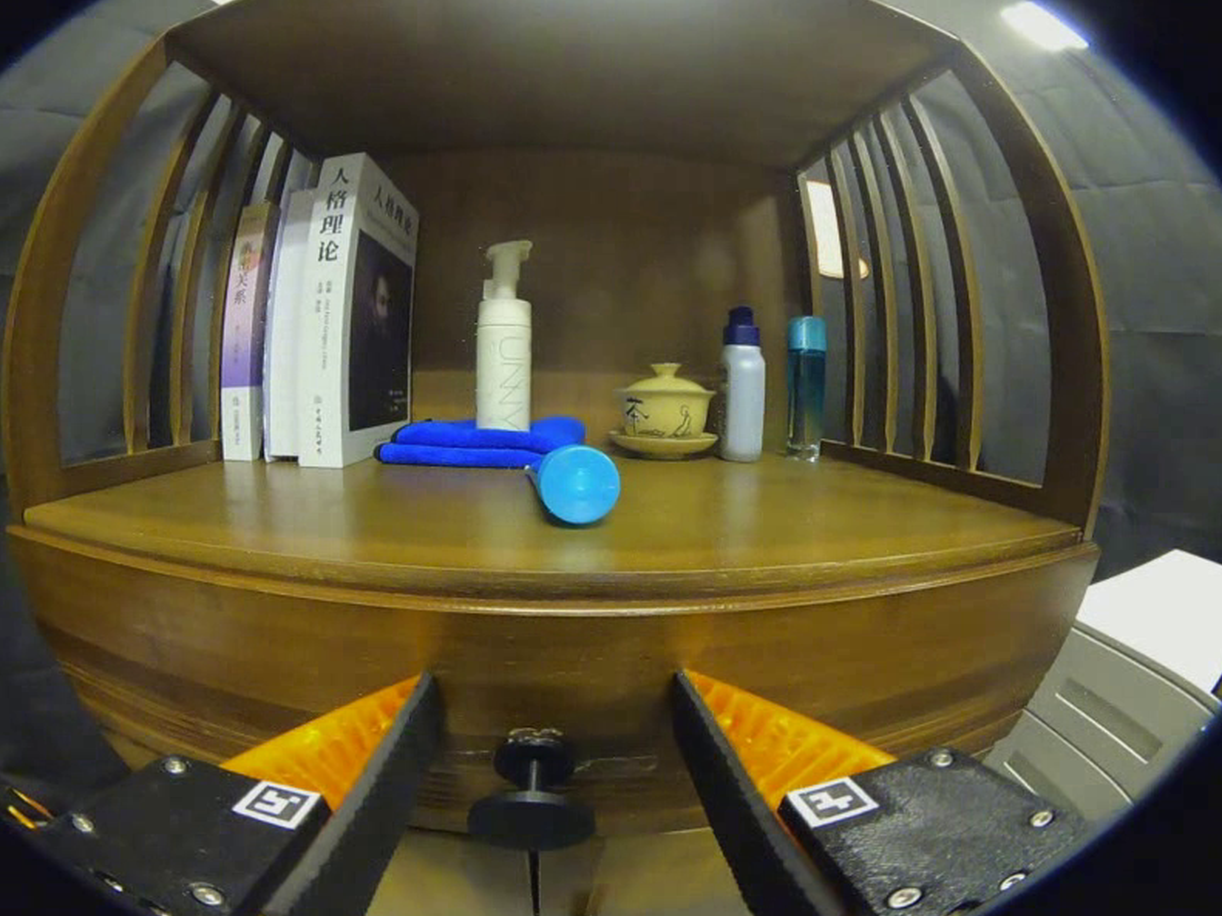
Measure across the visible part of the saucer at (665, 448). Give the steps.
Physical size ≈ 7.5 cm
Opposite edges: (616, 443), (711, 446)
Size in pixels = √((711 − 616)² + (446 − 443)²) = 95 px
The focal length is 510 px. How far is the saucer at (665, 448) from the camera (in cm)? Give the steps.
Distance from the camera = focal length × physical size / size in pixels = 510 × 7.5 / 95 = 40.3 cm
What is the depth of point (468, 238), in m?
0.473
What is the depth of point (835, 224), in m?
0.421
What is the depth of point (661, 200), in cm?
46.3
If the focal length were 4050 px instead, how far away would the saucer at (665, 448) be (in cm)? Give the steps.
Distance from the camera = focal length × physical size / size in pixels = 4050 × 7.5 / 95 = 319.7 cm
